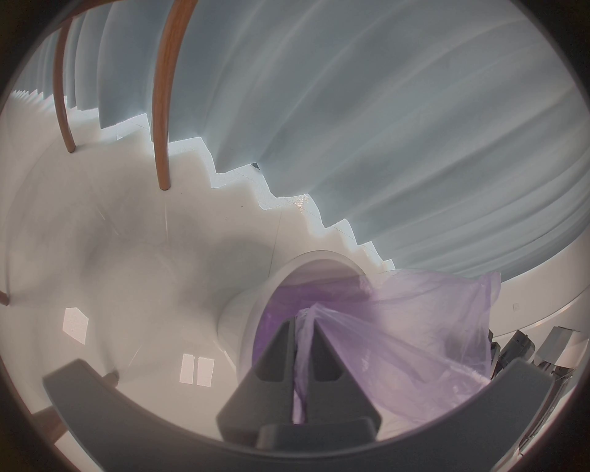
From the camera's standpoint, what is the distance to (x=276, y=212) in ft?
1.60

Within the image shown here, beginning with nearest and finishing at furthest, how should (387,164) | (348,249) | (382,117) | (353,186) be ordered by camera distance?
(382,117) → (387,164) → (353,186) → (348,249)

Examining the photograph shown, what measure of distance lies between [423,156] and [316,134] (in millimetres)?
265

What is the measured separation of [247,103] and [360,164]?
1.049 feet

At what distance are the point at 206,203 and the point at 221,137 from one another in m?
0.16

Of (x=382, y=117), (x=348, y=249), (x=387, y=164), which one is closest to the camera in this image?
(x=382, y=117)

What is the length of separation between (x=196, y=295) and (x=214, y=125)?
392mm

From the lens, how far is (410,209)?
46.3 cm

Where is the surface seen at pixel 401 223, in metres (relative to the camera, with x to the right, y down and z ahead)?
(0.382, -0.046, 0.501)

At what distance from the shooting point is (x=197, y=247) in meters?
0.32

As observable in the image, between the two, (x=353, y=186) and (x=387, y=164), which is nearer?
(x=387, y=164)

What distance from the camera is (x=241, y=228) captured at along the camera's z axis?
15.69 inches

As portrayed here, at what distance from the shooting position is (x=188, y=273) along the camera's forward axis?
11.23 inches

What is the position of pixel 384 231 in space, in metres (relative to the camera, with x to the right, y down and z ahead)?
(0.340, -0.018, 0.556)

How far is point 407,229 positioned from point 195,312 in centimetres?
72.6

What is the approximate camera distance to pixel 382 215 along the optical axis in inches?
21.05

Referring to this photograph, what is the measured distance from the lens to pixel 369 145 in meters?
0.35

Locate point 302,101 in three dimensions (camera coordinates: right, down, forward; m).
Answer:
(0.017, -0.298, 0.285)

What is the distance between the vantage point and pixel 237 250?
0.37 m

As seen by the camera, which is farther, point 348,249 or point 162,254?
point 348,249

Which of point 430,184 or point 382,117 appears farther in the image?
point 430,184

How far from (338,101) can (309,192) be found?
0.31 metres

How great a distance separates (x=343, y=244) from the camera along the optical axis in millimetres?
635
